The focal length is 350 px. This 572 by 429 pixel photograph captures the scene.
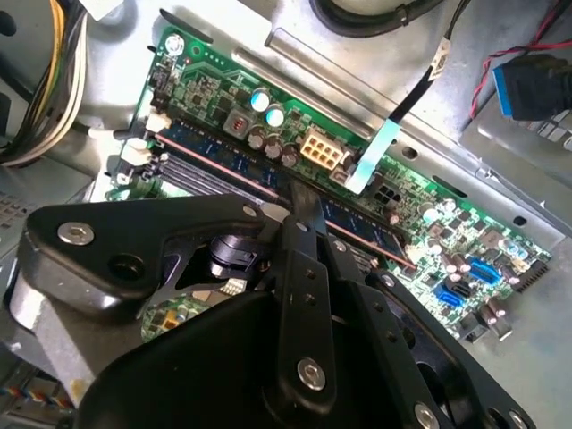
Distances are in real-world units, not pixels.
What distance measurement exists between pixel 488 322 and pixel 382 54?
0.574 ft

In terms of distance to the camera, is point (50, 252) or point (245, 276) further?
point (245, 276)

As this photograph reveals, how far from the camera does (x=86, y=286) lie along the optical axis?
63mm

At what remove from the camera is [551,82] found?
119mm

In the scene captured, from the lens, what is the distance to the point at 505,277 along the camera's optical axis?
213 millimetres

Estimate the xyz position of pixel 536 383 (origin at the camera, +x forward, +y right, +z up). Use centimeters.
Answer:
(19.2, 13.8, -9.3)

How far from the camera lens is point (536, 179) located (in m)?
0.130

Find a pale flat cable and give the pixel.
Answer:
[371,156]

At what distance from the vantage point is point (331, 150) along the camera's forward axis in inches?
6.53

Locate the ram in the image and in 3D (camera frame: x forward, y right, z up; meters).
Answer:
(210, 148), at (0.156, -0.033, 0.029)

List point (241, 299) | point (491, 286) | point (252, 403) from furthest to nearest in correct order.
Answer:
point (491, 286)
point (241, 299)
point (252, 403)

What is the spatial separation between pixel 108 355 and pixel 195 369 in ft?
0.051

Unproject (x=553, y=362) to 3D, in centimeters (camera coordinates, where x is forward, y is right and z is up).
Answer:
(18.9, 14.5, -8.0)

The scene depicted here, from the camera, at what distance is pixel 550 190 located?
12.3cm

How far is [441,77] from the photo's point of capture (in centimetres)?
17.3

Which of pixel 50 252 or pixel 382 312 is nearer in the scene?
pixel 50 252

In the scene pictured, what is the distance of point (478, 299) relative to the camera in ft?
0.739

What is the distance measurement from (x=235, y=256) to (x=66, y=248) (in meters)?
0.051

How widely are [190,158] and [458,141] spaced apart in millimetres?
139
